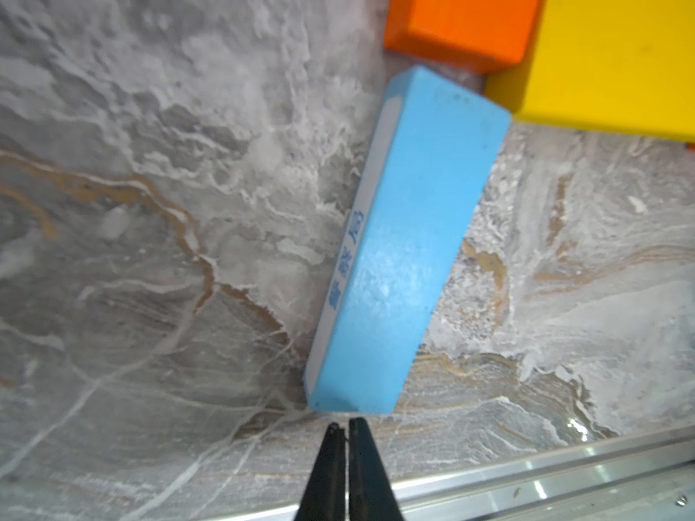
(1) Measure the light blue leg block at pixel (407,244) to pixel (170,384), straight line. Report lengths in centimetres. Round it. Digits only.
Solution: 8
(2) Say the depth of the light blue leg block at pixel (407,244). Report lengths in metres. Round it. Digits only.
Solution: 0.07
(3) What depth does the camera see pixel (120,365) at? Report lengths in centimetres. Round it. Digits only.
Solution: 8
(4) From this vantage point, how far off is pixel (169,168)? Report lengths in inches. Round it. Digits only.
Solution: 3
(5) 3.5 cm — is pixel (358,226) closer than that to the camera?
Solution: no
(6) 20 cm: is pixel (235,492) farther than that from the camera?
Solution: no
